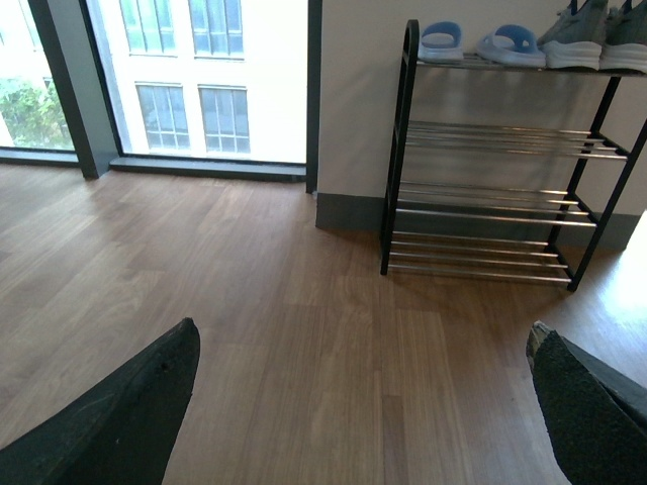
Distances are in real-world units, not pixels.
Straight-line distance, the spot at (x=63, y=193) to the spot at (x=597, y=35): 167 centimetres.
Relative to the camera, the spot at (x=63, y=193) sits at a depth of 148 centimetres.
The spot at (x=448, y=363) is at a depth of 85 centimetres.
